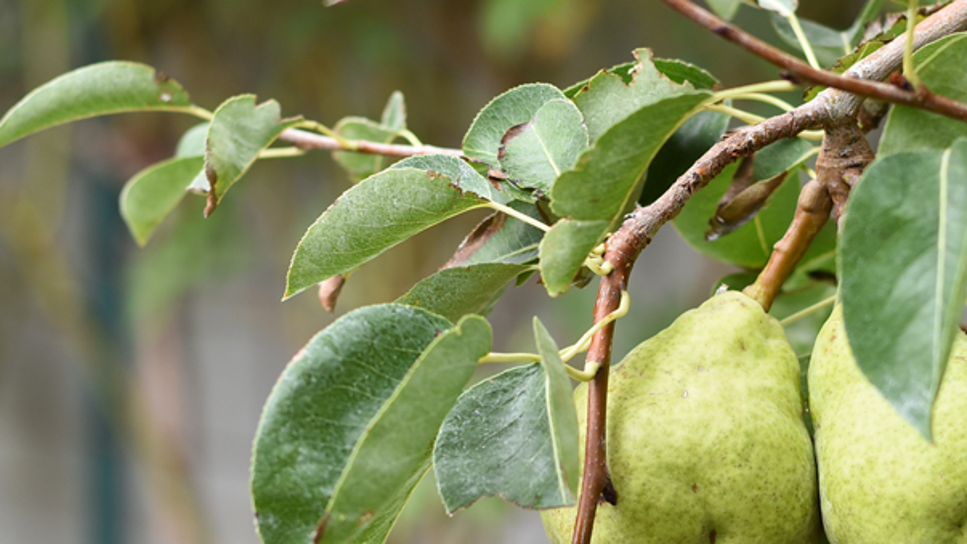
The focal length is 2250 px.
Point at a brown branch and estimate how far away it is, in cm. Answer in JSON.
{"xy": [360, 146], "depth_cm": 63.8}
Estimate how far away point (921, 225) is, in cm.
48.1
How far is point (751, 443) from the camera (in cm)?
55.4
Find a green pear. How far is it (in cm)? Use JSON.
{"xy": [701, 475], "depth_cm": 54.7}
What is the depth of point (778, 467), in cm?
55.4
